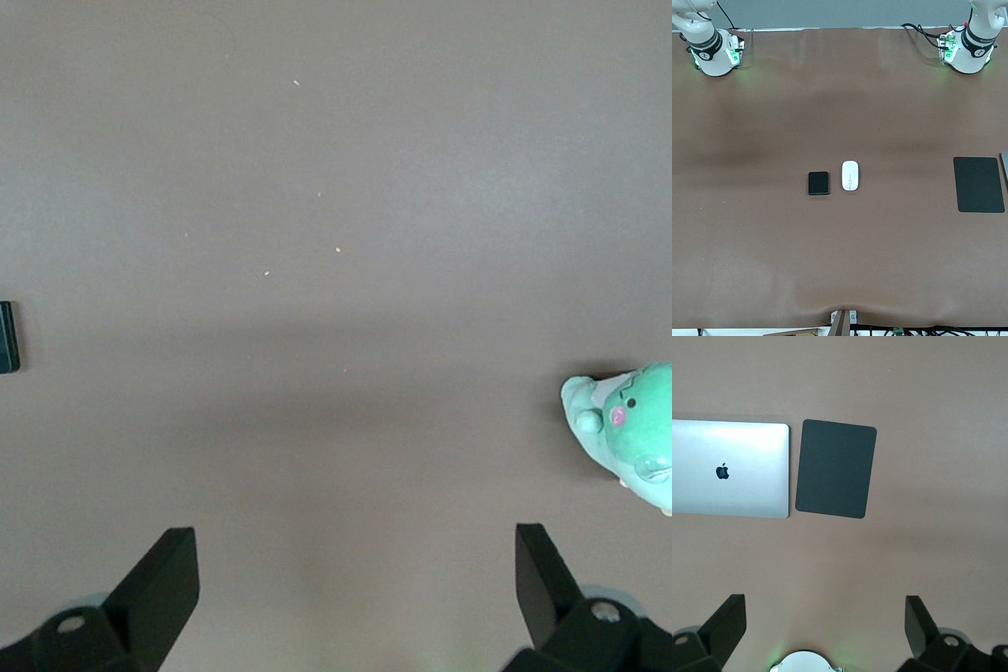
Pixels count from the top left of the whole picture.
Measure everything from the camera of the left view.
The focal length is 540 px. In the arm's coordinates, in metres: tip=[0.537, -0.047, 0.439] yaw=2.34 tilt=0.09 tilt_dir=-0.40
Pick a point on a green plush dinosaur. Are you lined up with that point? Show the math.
Green plush dinosaur: pixel (655, 436)
Where the gripper would land: (411, 331)
Gap right in the picture ~ 0.200 m
Gap up in the picture ~ -0.061 m
Picture right, in the arm's axes = (cos(yaw), sin(yaw)) = (cos(2.34), sin(2.34)) = (-0.696, 0.718)
Picture up, in the arm's axes = (-sin(yaw), cos(yaw)) = (-0.718, -0.696)
Move = gap right * picture right + gap up * picture up = 0.200 * (-0.696, 0.718) + (-0.061) * (-0.718, -0.696) = (-0.095, 0.186) m
Target = tip + move = (0.537, -0.047) + (-0.095, 0.186) = (0.442, 0.139) m
Length of the move = sqrt((-0.095)**2 + 0.186**2) = 0.209 m
Lined up (within 0.02 m)? 0.209 >= 0.02, so no
